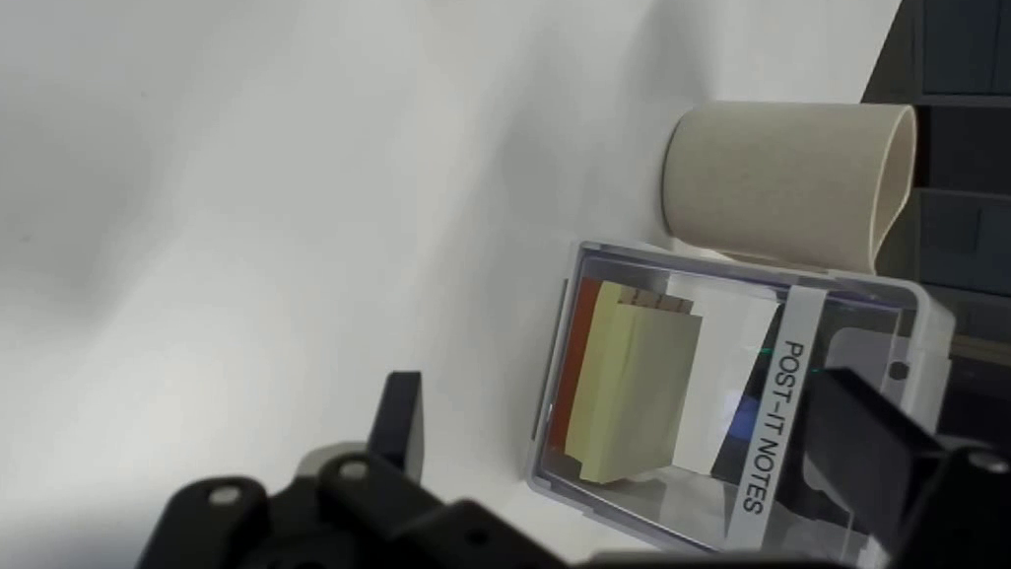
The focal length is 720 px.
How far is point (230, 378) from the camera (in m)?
0.19
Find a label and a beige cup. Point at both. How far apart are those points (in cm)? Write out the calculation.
Label: pixel (806, 299), depth ≈ 25.4 cm
Beige cup: pixel (788, 173), depth ≈ 33.1 cm
Difference in the image plane ≈ 6.4 cm
Depth difference = 33.1 − 25.4 = 7.7 cm
Distance = √(difference in the image plane² + depth difference²) = √(6.4² + 7.7²) = 10.0 cm
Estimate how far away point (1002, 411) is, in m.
4.81
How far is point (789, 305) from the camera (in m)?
0.26
